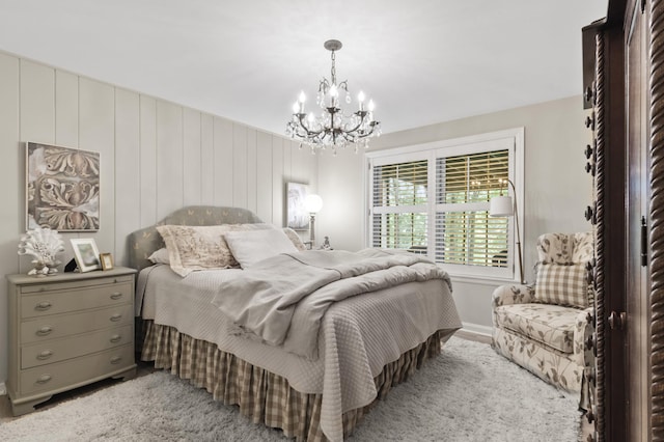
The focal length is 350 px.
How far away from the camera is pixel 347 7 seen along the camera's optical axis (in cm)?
201

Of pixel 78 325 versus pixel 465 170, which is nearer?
pixel 78 325

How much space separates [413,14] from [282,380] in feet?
7.33

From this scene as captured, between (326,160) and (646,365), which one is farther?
(326,160)

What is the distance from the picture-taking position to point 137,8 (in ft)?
6.68

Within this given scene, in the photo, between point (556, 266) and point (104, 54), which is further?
point (556, 266)

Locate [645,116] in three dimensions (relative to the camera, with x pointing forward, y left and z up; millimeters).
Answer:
(586, -525, 174)

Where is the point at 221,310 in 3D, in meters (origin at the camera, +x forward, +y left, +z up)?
(2.18, 0.69, -0.56)

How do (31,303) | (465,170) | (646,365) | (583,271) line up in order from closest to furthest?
(646,365) < (31,303) < (583,271) < (465,170)

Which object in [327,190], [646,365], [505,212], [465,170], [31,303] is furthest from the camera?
[327,190]

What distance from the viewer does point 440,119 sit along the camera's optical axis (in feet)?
13.6

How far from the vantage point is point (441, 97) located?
3.40m

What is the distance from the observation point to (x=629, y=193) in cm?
77

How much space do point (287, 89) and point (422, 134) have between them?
6.37ft

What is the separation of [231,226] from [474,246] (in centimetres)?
272

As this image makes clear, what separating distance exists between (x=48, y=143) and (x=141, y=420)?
2.19 m

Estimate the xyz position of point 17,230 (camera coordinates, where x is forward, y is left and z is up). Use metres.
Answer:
(2.59, 2.33, -0.07)

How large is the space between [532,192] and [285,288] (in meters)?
2.89

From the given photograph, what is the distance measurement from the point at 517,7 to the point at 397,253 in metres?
1.99

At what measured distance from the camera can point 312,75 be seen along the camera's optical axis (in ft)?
9.58

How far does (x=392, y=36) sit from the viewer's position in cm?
231

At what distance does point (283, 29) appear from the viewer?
222cm

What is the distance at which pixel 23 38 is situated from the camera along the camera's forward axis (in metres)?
2.36
